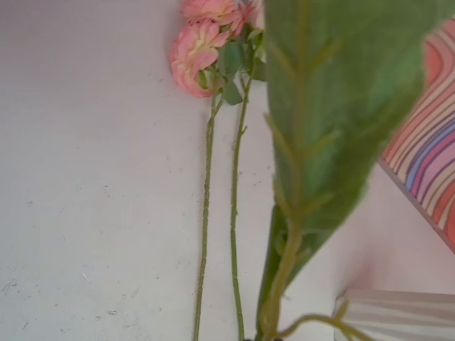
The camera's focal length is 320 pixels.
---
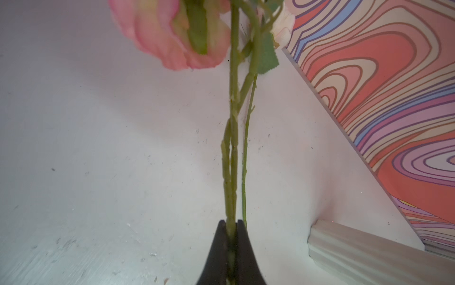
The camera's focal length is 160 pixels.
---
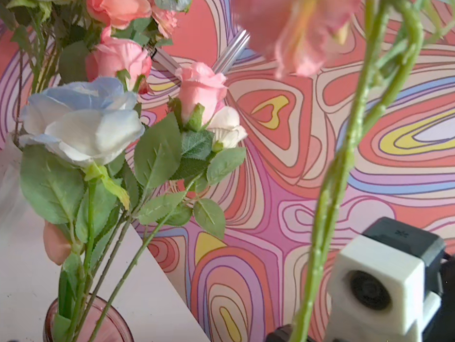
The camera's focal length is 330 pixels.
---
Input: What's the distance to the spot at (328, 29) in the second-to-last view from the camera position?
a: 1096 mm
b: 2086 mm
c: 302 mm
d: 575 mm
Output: c
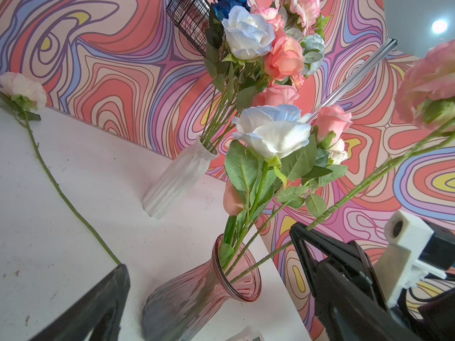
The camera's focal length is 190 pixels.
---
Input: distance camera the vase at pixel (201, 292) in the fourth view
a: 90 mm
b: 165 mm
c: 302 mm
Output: c
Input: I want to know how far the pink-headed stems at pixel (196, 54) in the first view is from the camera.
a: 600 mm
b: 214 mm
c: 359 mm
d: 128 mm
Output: c
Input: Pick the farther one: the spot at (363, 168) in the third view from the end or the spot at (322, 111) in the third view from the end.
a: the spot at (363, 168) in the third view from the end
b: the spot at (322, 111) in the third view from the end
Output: a
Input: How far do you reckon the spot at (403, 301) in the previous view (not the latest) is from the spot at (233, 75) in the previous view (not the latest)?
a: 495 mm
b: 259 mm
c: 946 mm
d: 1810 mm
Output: c
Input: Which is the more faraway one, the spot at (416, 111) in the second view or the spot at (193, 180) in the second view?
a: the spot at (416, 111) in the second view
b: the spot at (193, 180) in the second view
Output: a
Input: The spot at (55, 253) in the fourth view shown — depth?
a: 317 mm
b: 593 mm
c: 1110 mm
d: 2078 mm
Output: a
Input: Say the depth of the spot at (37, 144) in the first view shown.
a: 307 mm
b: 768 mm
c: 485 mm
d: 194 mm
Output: a
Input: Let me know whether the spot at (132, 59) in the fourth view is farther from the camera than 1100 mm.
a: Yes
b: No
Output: b
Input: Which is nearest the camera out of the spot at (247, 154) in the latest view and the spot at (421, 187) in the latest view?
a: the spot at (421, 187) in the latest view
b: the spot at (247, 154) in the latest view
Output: b
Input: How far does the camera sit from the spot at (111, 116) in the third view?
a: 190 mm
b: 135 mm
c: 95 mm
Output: a
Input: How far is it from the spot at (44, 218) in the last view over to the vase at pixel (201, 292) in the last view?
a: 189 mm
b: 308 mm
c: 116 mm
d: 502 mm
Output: b
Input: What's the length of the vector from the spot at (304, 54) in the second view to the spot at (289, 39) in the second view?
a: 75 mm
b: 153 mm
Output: a
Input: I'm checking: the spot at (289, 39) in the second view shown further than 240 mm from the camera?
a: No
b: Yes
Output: b
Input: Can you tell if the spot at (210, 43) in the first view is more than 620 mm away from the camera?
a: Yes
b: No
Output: b
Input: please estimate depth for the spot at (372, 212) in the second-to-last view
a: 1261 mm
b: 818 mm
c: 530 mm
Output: b
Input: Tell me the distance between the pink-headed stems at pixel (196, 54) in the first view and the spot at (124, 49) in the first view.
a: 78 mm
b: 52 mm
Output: a
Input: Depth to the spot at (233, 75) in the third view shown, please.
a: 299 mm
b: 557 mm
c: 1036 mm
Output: c
